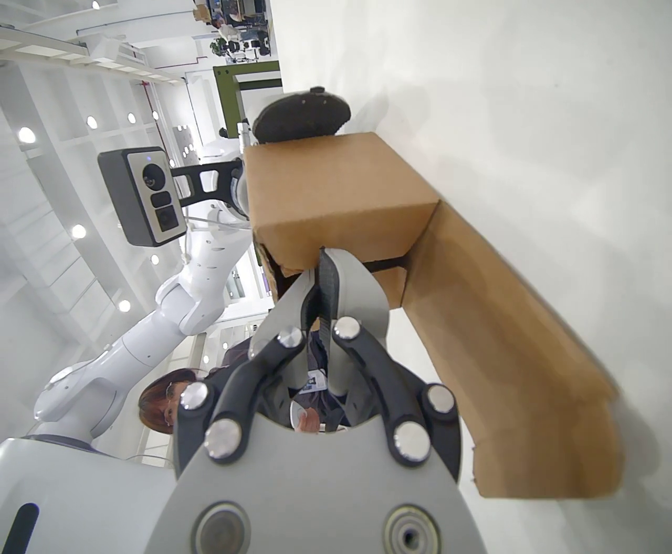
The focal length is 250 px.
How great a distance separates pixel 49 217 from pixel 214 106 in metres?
4.241

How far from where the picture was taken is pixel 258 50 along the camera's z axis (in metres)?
4.907

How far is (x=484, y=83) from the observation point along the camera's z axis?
0.068 metres

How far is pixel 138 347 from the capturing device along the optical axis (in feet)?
1.528

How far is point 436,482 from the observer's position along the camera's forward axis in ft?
0.161

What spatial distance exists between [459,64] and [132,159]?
0.192m

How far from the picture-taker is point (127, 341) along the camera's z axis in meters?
0.467

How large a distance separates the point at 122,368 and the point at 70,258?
197.63 inches

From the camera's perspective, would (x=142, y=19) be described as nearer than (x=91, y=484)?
No

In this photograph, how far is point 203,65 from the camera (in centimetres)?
547.4

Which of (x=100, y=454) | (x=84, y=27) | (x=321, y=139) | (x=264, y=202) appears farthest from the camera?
(x=84, y=27)

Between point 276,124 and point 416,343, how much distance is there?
15.3cm

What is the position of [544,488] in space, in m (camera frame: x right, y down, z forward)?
(0.071, 0.072, 0.072)

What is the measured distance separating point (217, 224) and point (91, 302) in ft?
17.528

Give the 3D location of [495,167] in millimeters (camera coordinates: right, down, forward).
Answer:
(51, -30, 72)

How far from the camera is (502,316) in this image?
0.080 m

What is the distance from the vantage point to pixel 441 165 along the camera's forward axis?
97 millimetres

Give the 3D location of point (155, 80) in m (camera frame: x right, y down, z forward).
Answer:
(-4.092, -4.455, 5.669)

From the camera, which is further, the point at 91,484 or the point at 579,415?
the point at 91,484

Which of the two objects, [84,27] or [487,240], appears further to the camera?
[84,27]

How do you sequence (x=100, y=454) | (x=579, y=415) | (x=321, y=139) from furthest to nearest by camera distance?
1. (x=100, y=454)
2. (x=321, y=139)
3. (x=579, y=415)

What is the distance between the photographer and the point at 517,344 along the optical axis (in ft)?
0.249

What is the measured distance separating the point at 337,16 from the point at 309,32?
0.315 feet
